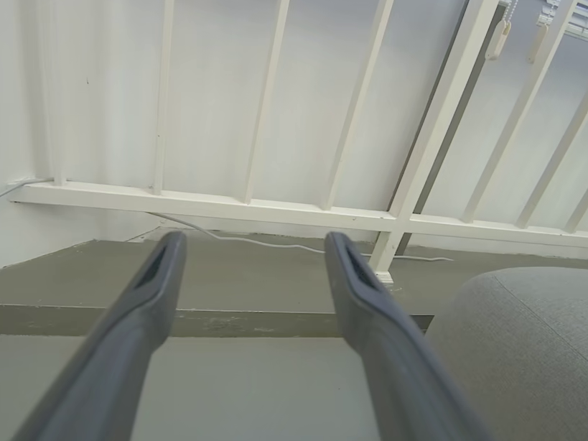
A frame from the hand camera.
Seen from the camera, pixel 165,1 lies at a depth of 0.554m.
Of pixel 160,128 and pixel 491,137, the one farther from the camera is pixel 491,137.
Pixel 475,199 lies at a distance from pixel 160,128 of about 0.788m.
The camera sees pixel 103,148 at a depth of 0.749m.
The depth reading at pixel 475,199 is 0.959m.
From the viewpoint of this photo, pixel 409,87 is 1.031m away.
